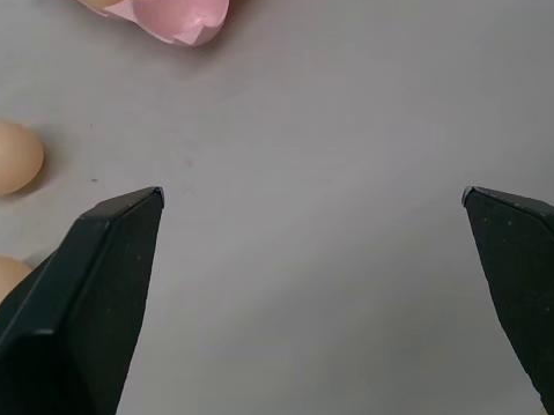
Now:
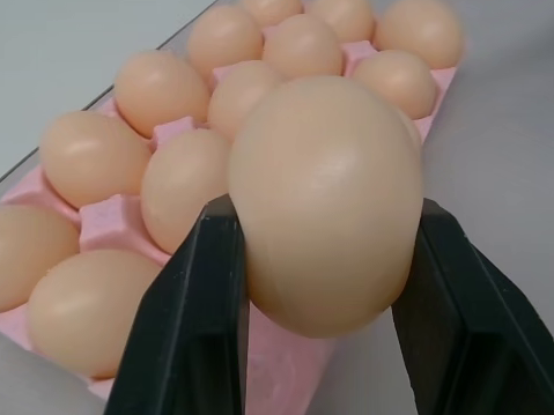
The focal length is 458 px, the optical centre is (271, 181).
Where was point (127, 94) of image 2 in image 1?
out of view
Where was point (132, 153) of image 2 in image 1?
out of view
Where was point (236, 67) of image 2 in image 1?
out of view
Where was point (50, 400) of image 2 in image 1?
[93, 43]
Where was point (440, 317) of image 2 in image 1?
on the gripper
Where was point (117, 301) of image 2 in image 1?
out of view
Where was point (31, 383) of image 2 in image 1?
[82, 36]
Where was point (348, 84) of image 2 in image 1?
out of view
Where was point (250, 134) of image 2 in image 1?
out of view
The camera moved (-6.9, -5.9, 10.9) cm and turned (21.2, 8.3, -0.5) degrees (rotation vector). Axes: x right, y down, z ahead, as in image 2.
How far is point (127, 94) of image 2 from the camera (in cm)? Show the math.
In image 1: out of view, so can't triangulate
Depth ≈ 19.6 cm
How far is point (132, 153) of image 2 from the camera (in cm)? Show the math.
In image 1: out of view, so can't triangulate
Depth ≈ 17.6 cm
